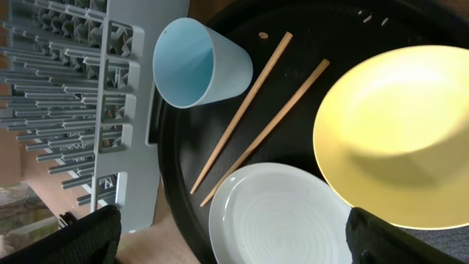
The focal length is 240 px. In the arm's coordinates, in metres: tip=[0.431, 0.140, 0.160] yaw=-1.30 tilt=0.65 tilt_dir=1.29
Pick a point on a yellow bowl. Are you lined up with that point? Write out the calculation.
Yellow bowl: pixel (391, 131)
Going straight down, the gripper lands at: (312, 162)
Gap right in the picture ≈ 0.053 m
Gap up in the picture ≈ 0.025 m
Picture right, in the arm's axes = (cos(yaw), sin(yaw)) = (cos(-1.30), sin(-1.30)) = (0.267, -0.964)
Picture up, in the arm's axes = (-sin(yaw), cos(yaw)) = (0.964, 0.267)
Move = gap right × picture right + gap up × picture up = 0.053 × (0.267, -0.964) + 0.025 × (0.964, 0.267) = (0.038, -0.044) m
Target = tip + move = (0.431, 0.140) + (0.038, -0.044) = (0.469, 0.096) m
Length of the move = √(0.038² + (-0.044)²) = 0.058 m
Lined up (within 0.02 m)? 0.058 ≥ 0.02, so no
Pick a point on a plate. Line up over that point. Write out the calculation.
Plate: pixel (279, 213)
Going straight down, the gripper lands at: (312, 162)
Gap right in the picture ≈ -0.046 m
Gap up in the picture ≈ -0.073 m
Picture right, in the arm's axes = (cos(yaw), sin(yaw)) = (cos(-1.30), sin(-1.30)) = (0.267, -0.964)
Picture up, in the arm's axes = (-sin(yaw), cos(yaw)) = (0.964, 0.267)
Move = gap right × picture right + gap up × picture up = -0.046 × (0.267, -0.964) + (-0.073) × (0.964, 0.267) = (-0.083, 0.025) m
Target = tip + move = (0.431, 0.140) + (-0.083, 0.025) = (0.348, 0.165) m
Length of the move = √((-0.083)² + 0.025²) = 0.087 m
Lined up to begin with (within 0.02 m)? 0.087 ≥ 0.02, so no
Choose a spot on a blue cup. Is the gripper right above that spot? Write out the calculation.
Blue cup: pixel (202, 64)
Going straight down, the gripper lands at: (312, 162)
Gap right in the picture ≈ -0.127 m
Gap up in the picture ≈ 0.090 m
Picture right, in the arm's axes = (cos(yaw), sin(yaw)) = (cos(-1.30), sin(-1.30)) = (0.267, -0.964)
Picture up, in the arm's axes = (-sin(yaw), cos(yaw)) = (0.964, 0.267)
Move = gap right × picture right + gap up × picture up = -0.127 × (0.267, -0.964) + 0.090 × (0.964, 0.267) = (0.053, 0.146) m
Target = tip + move = (0.431, 0.140) + (0.053, 0.146) = (0.484, 0.286) m
Length of the move = √(0.053² + 0.146²) = 0.155 m
Lined up (within 0.02 m)? 0.155 ≥ 0.02, so no
